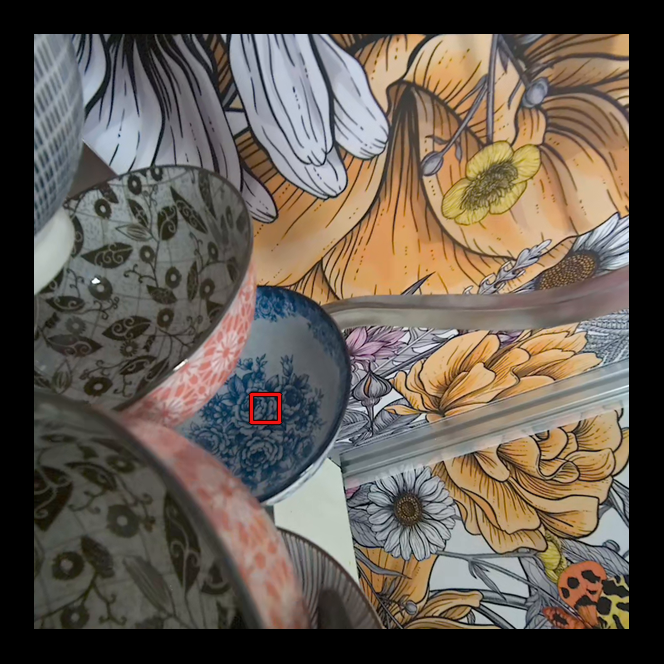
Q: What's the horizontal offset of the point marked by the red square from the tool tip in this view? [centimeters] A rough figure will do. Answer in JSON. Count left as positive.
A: {"left_cm": 1}
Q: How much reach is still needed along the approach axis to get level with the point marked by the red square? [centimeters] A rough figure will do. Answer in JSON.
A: {"value_cm": 15}
